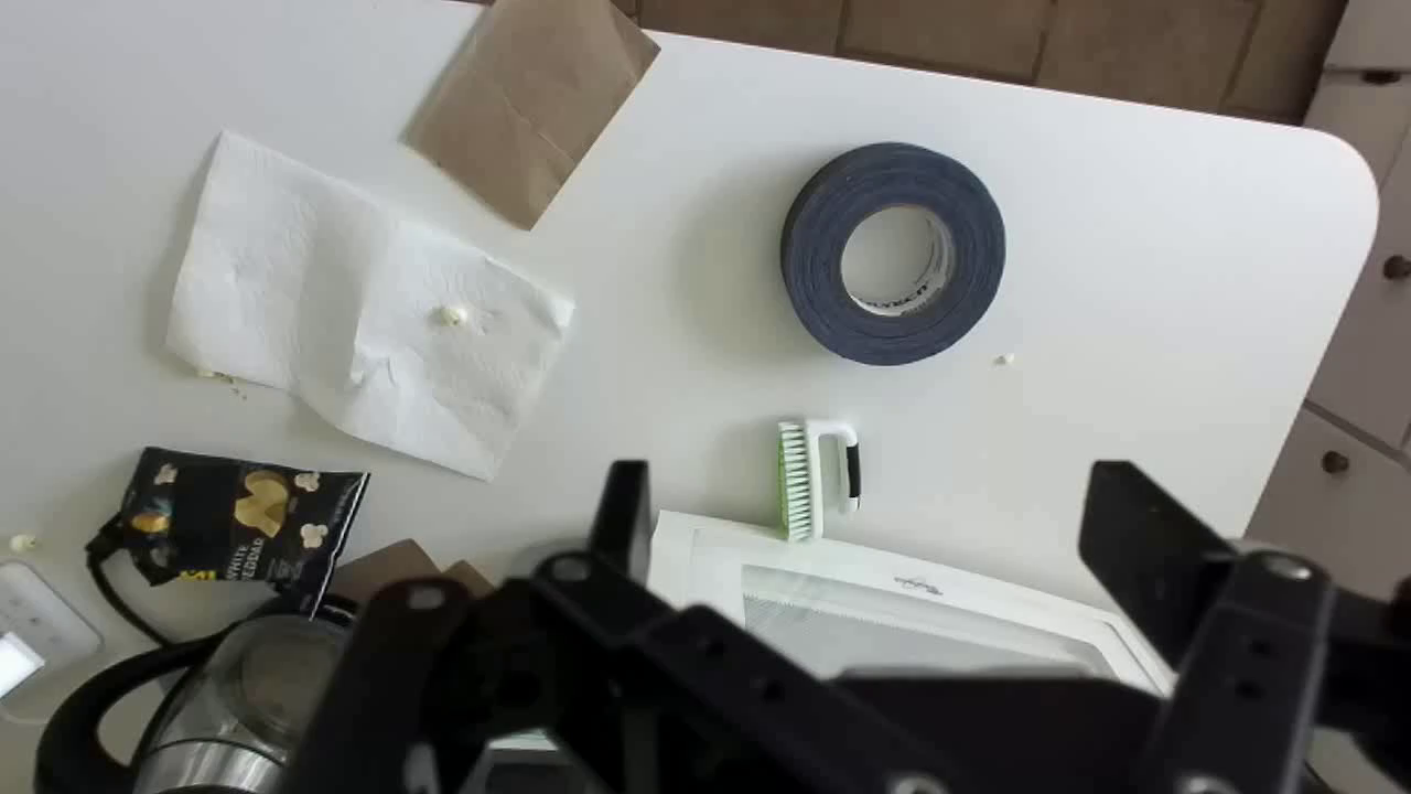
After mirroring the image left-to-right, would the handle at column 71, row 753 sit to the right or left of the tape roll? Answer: right
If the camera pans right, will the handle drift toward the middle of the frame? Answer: no
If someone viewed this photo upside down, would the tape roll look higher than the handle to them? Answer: no
